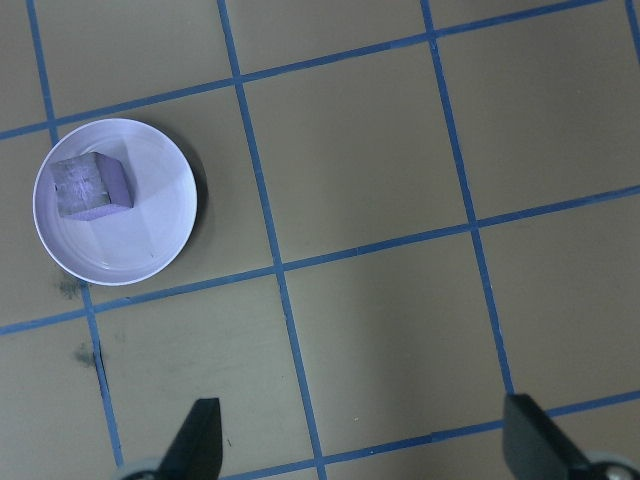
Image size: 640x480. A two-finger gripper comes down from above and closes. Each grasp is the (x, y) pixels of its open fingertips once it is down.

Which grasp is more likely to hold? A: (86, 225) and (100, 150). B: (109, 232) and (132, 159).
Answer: A

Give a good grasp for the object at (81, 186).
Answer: [[88, 225], [100, 150]]

